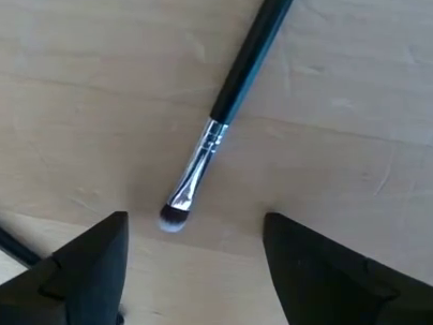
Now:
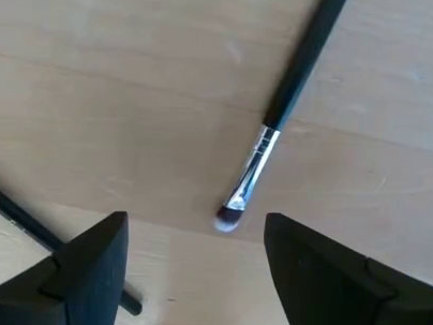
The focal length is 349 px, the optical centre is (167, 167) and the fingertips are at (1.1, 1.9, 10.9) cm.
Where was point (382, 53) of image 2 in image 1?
[366, 35]
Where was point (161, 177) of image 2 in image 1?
[126, 185]
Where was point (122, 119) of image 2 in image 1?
[83, 126]
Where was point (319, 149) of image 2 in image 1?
[300, 150]
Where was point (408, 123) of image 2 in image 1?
[408, 117]
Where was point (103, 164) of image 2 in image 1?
[66, 173]
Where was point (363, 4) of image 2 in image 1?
out of view
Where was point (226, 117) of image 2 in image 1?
[190, 119]
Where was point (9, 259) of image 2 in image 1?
out of view
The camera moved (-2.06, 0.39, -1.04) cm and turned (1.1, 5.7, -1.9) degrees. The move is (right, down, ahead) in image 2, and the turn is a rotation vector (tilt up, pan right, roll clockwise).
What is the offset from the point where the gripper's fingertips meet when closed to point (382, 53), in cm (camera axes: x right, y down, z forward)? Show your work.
Match in image 1: (366, 35)
Lens distortion: small
Without the rotation = (366, 35) rotated by (-1.1, -5.7, 1.9) degrees = (325, 55)
Shift in x = 325 - 382 = -57 px
Pixels from centre = 325 - 167 = 158 px
Depth = (focal length · move right - pixels from centre · move ahead) / shift = (349 · (-2.06) - 158 · (-1.04)) / (-57) = (-718.94 - (-164.32)) / (-57) = -554.62 / (-57) = 9.7 cm
Right of the camera = (x - centre x) · depth / focal length = (382 - 167) · 9.7 / 349 = 6.0 cm
Down from the camera = (y - centre y) · depth / focal length = (53 - 167) · 9.7 / 349 = -3.2 cm
From the fingertips = (right, down, depth) - fingertips = (6.0, -3.2, 9.7) - (1.1, 1.9, 10.9) = (4.9, -5.1, -1.2) cm
Between the fingers? no
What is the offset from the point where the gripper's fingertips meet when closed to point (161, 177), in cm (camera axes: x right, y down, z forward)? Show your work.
Match in image 1: (126, 185)
Lens distortion: small
Without the rotation = (126, 185) rotated by (-1.1, -5.7, 1.9) degrees = (89, 190)
Shift in x = 89 - 161 = -72 px
Pixels from centre = 89 - 167 = -78 px
Depth = (focal length · move right - pixels from centre · move ahead) / shift = (349 · (-2.06) - (-78) · (-1.04)) / (-72) = (-718.94 - 81.12) / (-72) = -800.06 / (-72) = 11.1 cm
Right of the camera = (x - centre x) · depth / focal length = (161 - 167) · 11.1 / 349 = -0.2 cm
Down from the camera = (y - centre y) · depth / focal length = (177 - 167) · 11.1 / 349 = 0.3 cm
From the fingertips = (right, down, depth) - fingertips = (-0.2, 0.3, 11.1) - (1.1, 1.9, 10.9) = (-1.3, -1.6, 0.2) cm
Between the fingers? maybe
